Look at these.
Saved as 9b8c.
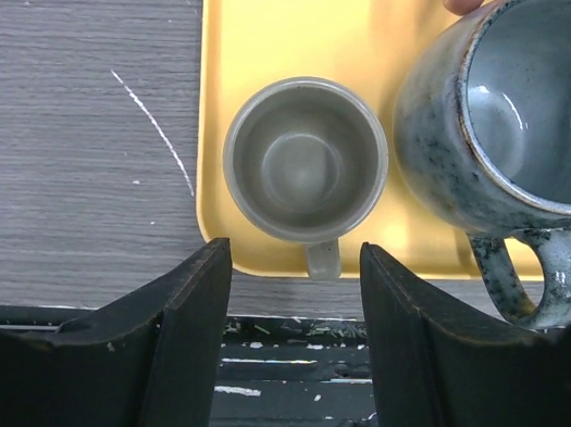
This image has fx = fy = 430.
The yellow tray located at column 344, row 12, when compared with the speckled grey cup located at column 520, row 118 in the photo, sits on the left.
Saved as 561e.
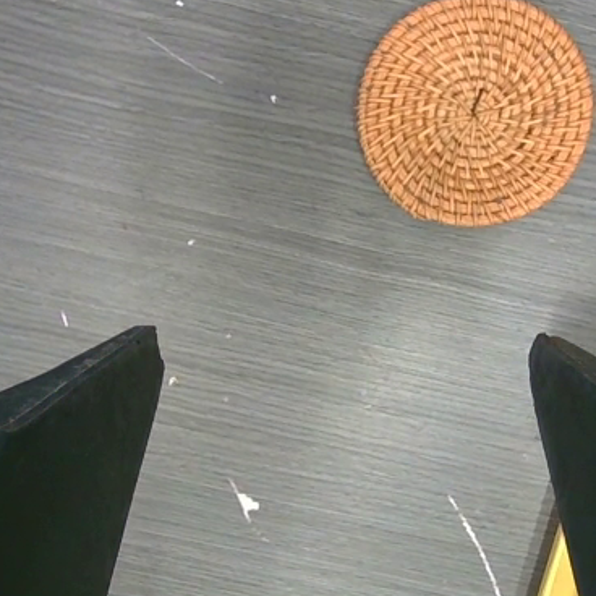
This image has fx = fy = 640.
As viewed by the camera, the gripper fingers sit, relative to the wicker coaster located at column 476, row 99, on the left.
